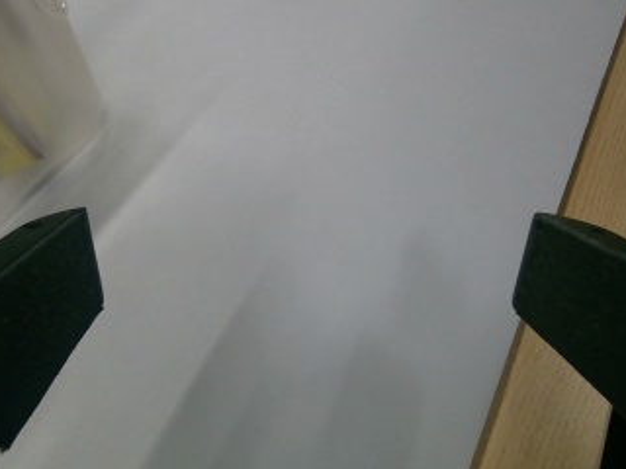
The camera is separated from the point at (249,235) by 15.4 cm.
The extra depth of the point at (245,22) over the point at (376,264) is 7.9 cm.
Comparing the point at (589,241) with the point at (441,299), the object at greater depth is the point at (441,299).
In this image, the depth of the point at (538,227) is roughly 9.0 cm.
